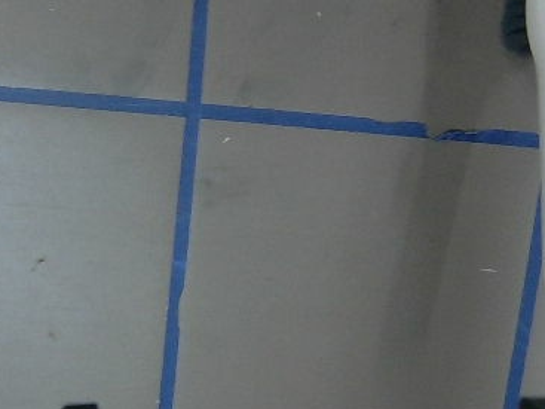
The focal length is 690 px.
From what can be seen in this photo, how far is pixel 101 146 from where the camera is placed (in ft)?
1.462

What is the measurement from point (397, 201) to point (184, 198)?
0.140 m

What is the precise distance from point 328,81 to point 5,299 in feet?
0.855

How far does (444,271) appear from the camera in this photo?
0.468 m

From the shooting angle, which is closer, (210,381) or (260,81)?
(260,81)

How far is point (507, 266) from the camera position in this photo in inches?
18.44

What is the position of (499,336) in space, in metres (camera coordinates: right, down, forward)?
(0.154, 0.089, 0.478)

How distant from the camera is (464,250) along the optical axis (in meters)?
0.465

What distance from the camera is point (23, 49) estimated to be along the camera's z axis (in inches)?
17.05

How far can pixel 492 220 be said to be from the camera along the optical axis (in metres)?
0.462

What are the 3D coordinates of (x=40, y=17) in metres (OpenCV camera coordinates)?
(-0.147, -0.119, 0.429)

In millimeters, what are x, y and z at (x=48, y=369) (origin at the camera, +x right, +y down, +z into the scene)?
(-154, 113, 474)

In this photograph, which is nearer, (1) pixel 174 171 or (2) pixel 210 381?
(1) pixel 174 171

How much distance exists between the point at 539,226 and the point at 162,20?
281 millimetres

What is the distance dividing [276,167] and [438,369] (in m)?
0.179

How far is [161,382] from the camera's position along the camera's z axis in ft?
1.568

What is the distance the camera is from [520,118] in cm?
44.9

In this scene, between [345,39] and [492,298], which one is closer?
[345,39]

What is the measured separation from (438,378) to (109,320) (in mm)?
229

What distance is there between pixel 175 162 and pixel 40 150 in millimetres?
89

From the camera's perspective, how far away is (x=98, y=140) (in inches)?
17.52
